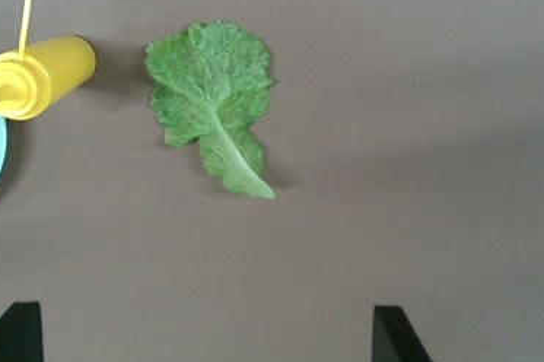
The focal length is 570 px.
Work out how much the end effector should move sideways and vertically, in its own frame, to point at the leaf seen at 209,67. Move 2.3 centimeters to the left and 6.0 centimeters up.
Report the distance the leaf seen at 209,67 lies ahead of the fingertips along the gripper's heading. The leaf seen at 209,67: 35.7 centimeters.
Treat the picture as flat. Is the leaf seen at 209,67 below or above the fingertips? The leaf seen at 209,67 appears above the fingertips in the picture.
